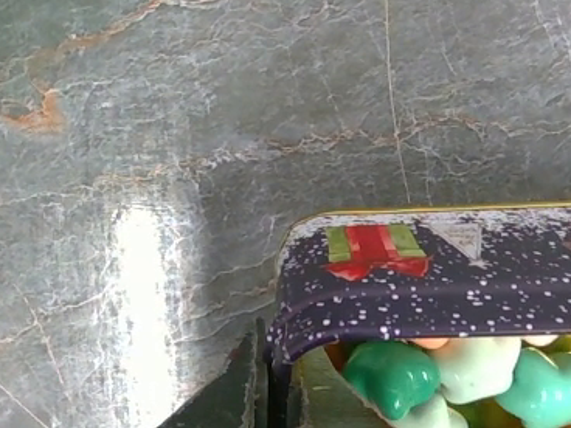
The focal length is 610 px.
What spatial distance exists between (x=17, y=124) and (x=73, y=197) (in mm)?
26

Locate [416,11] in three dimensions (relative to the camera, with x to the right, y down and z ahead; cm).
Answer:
(3.9, -6.0, 18.5)

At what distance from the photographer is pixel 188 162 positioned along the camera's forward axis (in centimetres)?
18.4

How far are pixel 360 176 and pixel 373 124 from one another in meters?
0.02

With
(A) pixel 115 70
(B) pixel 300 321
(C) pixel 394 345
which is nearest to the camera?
(B) pixel 300 321

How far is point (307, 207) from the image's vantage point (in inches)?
7.40

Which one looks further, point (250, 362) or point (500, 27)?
point (500, 27)

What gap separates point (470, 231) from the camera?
12.8 centimetres

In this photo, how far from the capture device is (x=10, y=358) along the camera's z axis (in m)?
0.18

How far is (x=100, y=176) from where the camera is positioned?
0.18m

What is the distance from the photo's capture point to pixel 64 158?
181 millimetres

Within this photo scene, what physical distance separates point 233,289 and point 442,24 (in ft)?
0.34

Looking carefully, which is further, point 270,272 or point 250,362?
point 270,272

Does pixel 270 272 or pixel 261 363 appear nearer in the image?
pixel 261 363

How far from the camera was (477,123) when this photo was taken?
189 mm

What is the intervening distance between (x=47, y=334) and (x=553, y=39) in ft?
0.59

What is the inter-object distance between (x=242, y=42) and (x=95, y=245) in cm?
7.5

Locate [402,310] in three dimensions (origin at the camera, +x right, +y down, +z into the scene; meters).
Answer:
(0.020, 0.016, 0.101)

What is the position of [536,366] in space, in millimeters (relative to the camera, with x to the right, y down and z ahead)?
(65, 40, 155)

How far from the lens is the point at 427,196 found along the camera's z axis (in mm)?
191

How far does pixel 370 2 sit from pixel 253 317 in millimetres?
101

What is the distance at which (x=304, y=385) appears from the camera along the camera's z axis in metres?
0.10

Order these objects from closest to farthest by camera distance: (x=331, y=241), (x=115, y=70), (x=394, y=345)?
(x=331, y=241)
(x=394, y=345)
(x=115, y=70)
